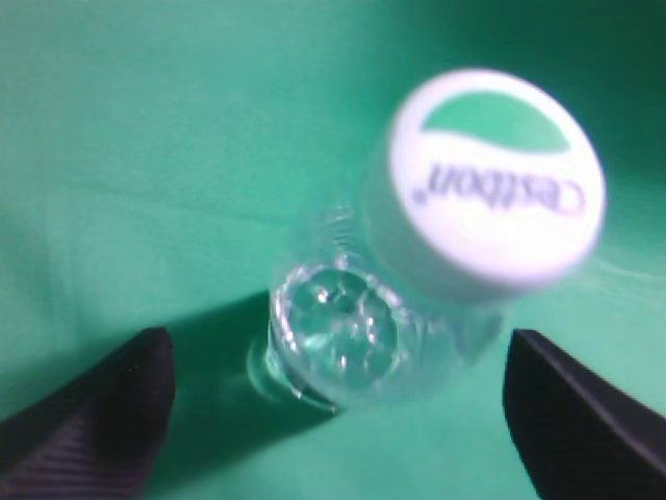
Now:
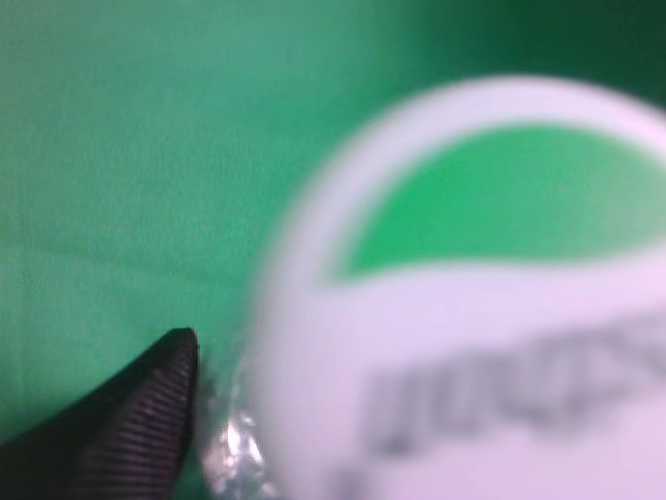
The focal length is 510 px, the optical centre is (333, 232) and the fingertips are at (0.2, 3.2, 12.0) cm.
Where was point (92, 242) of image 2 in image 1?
[123, 182]
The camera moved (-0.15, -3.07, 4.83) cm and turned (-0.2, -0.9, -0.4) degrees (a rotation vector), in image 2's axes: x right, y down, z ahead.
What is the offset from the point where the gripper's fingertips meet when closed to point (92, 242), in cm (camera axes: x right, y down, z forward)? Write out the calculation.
In image 1: (123, 182)
Lens distortion: small
Without the rotation = (123, 182) rotated by (0.2, 0.9, 0.4) degrees = (133, 179)
Disparity in y = 179 − 242 = -63 px
Pixels from centre = 179 − 232 = -53 px
Depth = (focal length × move down − pixels from centre × move ahead) ÷ disparity = (510 × (-3.07) − (-53) × 4.83) ÷ (-63) = (-1565.7 − (-255.99)) ÷ (-63) = -1309.71 ÷ (-63) = 20.8 cm
Right of the camera = (x − centre x) × depth ÷ focal length = (92 − 333) × 20.8 ÷ 510 = -9.8 cm
Down from the camera = (y − centre y) × depth ÷ focal length = (242 − 232) × 20.8 ÷ 510 = 0.4 cm
Offset = (right, down, depth) − fingertips = (-9.8, 0.4, 20.8) − (0.2, 3.2, 12.0) = (-10.0, -2.8, 8.8) cm
If I closed now, would that point be between the fingertips? no
